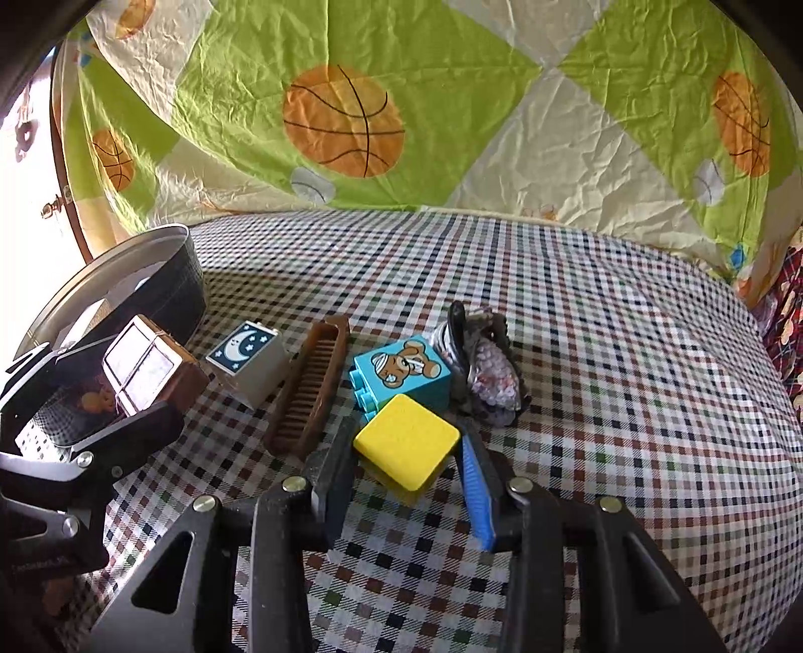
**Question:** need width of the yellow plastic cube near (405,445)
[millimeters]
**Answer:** 31 millimeters.

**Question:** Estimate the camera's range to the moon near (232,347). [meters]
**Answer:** 0.158 meters.

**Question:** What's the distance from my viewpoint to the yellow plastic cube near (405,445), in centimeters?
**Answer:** 10.2 centimeters.

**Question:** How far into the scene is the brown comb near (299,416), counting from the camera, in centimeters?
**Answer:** 14.8 centimeters.

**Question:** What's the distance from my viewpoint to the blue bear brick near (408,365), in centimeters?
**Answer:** 14.6 centimeters.

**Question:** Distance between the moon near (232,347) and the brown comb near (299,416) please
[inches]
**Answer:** 2.3 inches.

